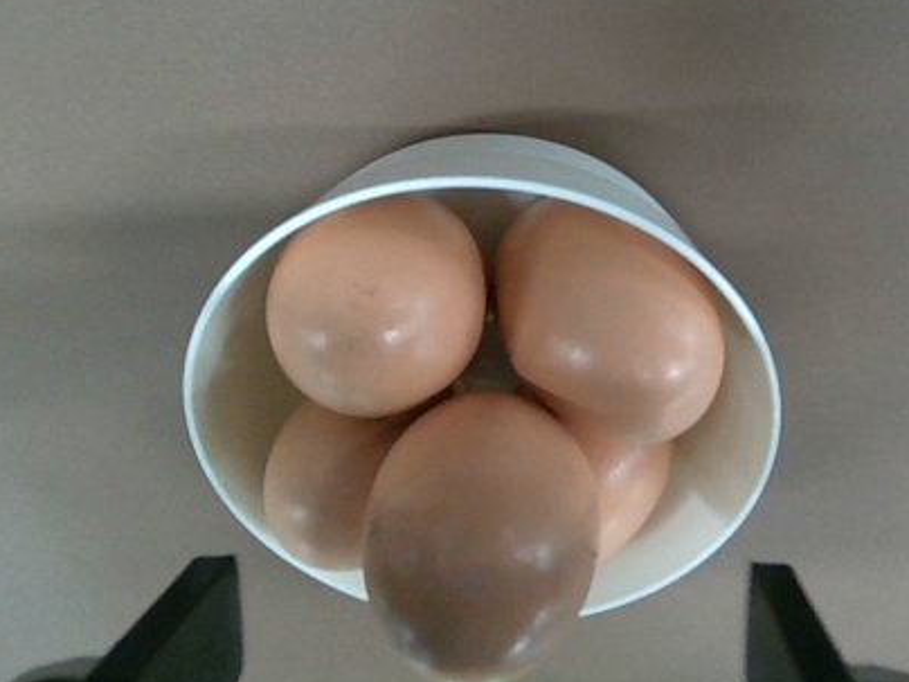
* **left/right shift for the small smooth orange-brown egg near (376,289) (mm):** left by 21
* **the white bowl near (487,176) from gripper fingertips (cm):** 7.6
